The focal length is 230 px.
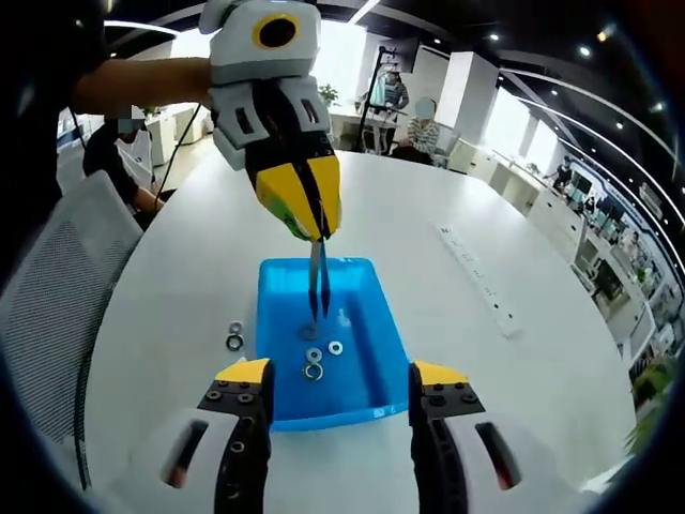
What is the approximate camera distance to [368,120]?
182.3 cm

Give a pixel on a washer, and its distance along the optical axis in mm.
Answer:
[307,333], 229 mm

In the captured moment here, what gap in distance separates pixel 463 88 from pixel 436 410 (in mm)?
4403

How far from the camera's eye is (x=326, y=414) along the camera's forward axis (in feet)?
0.556

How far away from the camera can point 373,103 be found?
151.9 cm

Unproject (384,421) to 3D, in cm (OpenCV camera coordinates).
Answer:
(3.8, 15.1, 17.2)

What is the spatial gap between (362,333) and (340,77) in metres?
3.834

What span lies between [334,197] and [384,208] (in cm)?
36.2

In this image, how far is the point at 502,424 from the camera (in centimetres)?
4.2

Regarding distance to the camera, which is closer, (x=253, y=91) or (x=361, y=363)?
(x=253, y=91)

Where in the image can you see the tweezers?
(315, 283)

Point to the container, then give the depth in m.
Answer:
(359, 311), 0.258 m

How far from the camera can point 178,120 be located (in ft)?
8.066

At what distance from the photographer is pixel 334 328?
240 millimetres

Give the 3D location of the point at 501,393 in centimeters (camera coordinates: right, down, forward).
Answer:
(19.8, 16.5, 19.6)

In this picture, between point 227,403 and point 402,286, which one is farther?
point 402,286

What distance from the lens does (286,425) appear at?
11.9 centimetres

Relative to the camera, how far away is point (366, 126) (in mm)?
2013

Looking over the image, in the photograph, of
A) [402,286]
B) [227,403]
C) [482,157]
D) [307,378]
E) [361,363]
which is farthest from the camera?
[482,157]

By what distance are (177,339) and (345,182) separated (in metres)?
0.481
